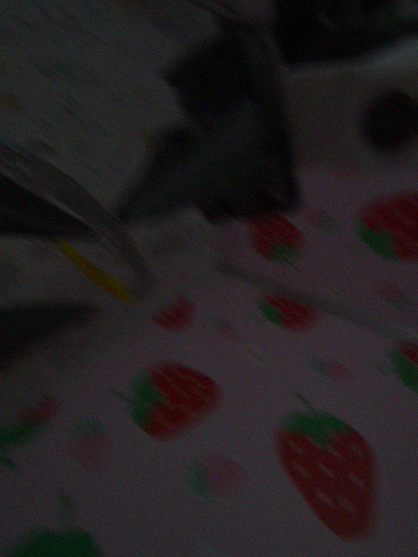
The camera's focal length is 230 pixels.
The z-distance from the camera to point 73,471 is 45.4 cm.
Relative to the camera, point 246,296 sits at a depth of 86.2 cm.
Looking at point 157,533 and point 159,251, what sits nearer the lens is point 157,533.
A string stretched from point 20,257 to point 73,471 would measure 40.3 cm.
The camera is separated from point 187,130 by 13.8 cm.
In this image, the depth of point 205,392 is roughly 57.6 cm.
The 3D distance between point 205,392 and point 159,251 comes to 37.4 cm.
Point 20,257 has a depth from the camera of 40.0 cm.
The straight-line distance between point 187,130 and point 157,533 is 56.0 cm.
